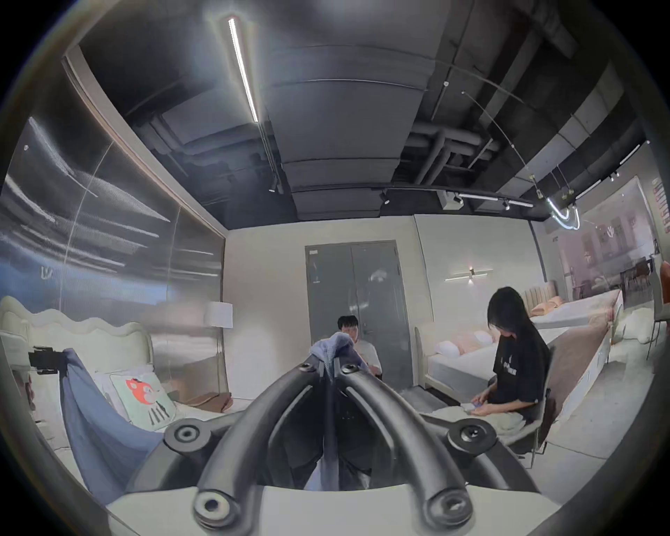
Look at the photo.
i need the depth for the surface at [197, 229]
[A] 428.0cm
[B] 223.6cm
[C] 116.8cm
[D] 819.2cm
B
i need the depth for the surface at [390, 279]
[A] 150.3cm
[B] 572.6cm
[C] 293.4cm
C
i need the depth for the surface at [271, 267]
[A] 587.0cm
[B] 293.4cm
B
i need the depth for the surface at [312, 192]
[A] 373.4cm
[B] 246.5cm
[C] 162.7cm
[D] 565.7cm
B
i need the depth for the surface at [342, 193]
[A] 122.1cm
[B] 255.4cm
B
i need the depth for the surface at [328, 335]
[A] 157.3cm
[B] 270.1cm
B
